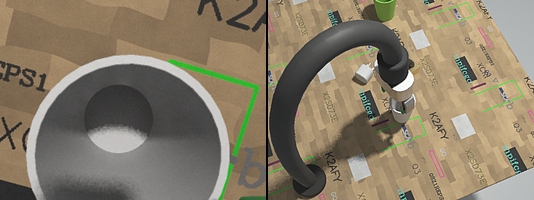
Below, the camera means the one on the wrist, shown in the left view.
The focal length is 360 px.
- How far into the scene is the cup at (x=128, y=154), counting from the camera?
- About 23.3 cm.
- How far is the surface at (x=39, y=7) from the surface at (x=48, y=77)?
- They're about 4.4 cm apart.
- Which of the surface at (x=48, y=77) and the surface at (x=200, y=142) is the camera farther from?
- My answer is the surface at (x=48, y=77).
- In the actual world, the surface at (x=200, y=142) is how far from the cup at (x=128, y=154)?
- Roughly 8.8 cm.
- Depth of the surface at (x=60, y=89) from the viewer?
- Approximately 12.5 cm.
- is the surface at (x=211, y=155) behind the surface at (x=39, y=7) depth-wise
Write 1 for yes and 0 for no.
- 0
